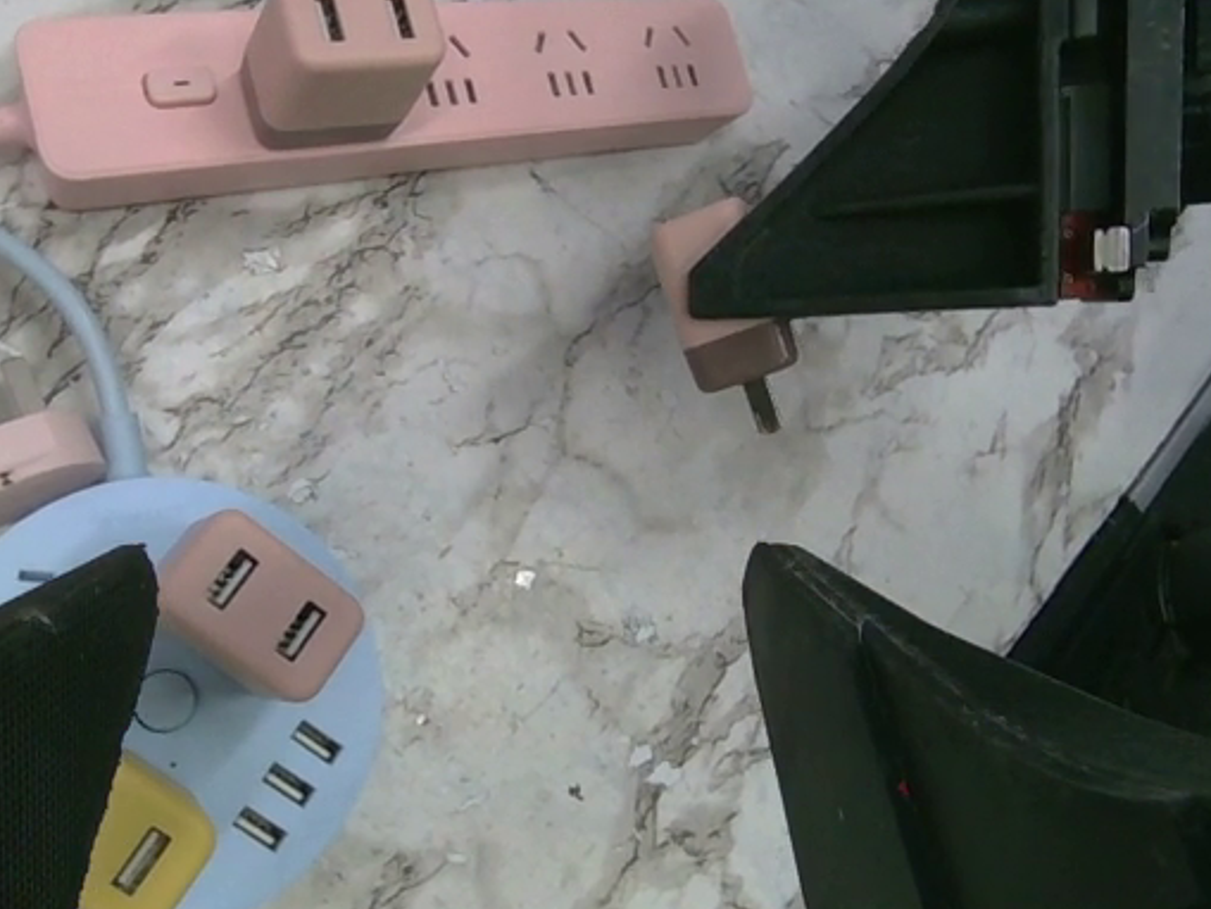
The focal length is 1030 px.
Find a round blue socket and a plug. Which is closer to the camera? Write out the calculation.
Round blue socket: pixel (220, 736), depth ≈ 24.7 cm
Plug: pixel (255, 605), depth ≈ 21.1 cm
Compare the depths: 21.1 < 24.7
Closer to the camera: plug
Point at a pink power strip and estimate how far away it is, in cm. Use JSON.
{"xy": [584, 74], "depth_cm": 32.5}
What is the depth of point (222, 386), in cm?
29.1
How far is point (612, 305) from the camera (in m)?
0.348
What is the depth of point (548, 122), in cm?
31.7
